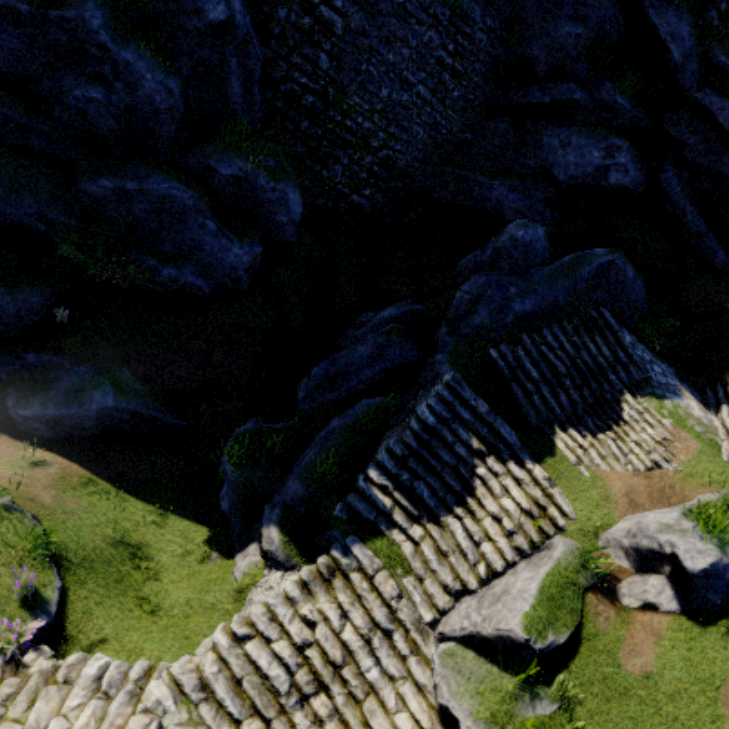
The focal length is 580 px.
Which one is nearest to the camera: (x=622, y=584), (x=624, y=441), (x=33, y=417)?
(x=622, y=584)

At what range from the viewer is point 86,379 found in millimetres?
14129

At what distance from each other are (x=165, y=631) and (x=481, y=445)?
6884 mm

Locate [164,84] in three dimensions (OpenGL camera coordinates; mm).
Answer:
(-4456, 6276, -14396)

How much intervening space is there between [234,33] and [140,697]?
48.7 feet

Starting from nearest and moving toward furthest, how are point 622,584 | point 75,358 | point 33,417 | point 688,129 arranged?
point 622,584 → point 33,417 → point 75,358 → point 688,129

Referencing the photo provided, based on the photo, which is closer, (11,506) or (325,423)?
(11,506)

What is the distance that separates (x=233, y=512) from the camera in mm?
12193

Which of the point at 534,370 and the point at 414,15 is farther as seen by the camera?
the point at 414,15

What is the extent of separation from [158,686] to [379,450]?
5383mm

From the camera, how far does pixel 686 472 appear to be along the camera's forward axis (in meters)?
12.2

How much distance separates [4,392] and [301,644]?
9.56 meters

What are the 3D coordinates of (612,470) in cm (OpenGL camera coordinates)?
(551, -237, -1222)

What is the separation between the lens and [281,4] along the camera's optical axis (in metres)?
16.6

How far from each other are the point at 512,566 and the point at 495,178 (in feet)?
40.6

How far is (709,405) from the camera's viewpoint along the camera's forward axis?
15.5 metres

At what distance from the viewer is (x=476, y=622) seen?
9248 mm

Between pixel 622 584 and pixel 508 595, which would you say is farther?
pixel 622 584

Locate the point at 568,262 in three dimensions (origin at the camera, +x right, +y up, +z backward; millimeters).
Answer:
(5604, 2727, -15664)

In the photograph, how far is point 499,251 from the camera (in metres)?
15.8

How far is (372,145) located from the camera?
19135mm

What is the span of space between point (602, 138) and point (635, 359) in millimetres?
7006

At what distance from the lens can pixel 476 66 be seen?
18291 millimetres
